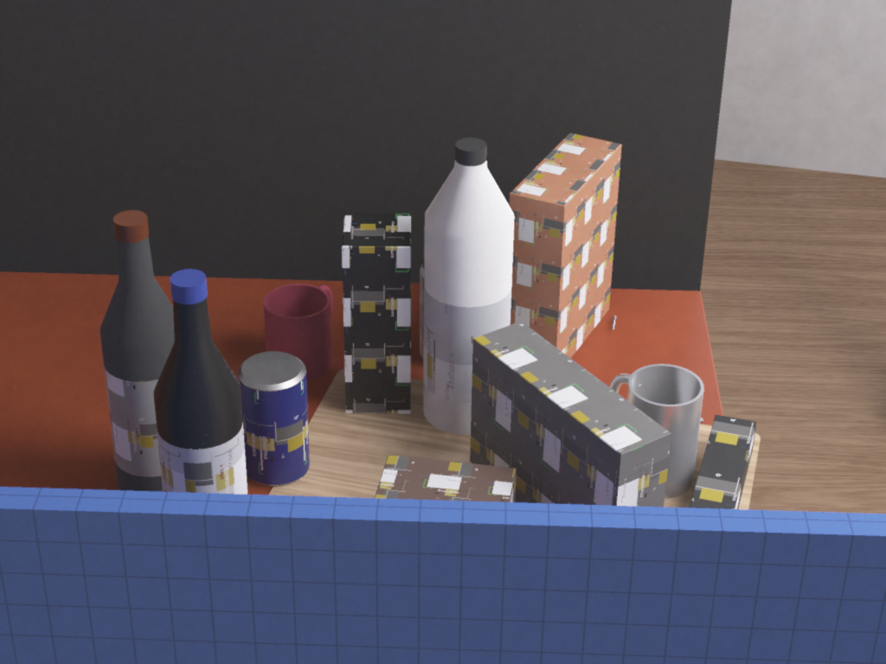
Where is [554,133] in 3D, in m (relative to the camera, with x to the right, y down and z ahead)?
(0.130, -0.233, 1.961)

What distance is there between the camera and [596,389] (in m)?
1.540

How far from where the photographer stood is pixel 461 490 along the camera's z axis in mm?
1528

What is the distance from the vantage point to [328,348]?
71.54 inches

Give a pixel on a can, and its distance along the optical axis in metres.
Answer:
[274, 418], 1.605 metres

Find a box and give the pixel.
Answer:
(565,240)

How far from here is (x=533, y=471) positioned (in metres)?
1.592

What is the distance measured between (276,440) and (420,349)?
28.1 cm

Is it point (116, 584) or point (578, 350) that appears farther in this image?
point (578, 350)

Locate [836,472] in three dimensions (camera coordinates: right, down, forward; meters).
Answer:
(0.741, 0.265, 3.152)

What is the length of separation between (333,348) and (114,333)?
38.5 cm

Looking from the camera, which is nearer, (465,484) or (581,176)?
(465,484)

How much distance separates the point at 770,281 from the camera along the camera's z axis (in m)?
3.745

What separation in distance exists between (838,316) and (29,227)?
2.080 meters

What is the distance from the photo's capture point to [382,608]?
3.235 feet

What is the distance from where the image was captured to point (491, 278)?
5.374 ft

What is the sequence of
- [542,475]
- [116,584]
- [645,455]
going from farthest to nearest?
[542,475] → [645,455] → [116,584]

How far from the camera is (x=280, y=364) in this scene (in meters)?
1.618

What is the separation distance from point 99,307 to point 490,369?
21.97 inches
